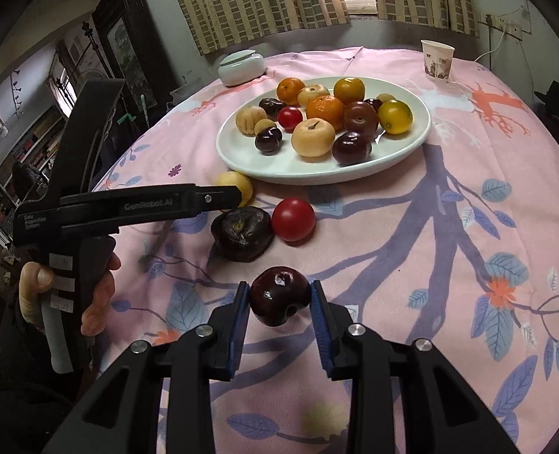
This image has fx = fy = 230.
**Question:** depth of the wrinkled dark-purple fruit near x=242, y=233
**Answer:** about 165 millimeters

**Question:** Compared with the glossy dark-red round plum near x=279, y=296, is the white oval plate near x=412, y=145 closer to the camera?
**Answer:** nope

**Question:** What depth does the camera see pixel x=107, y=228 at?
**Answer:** about 99 millimeters

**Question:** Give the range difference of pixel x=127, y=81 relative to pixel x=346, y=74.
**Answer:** about 857 millimeters

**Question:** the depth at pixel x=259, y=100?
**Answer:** about 311 millimeters

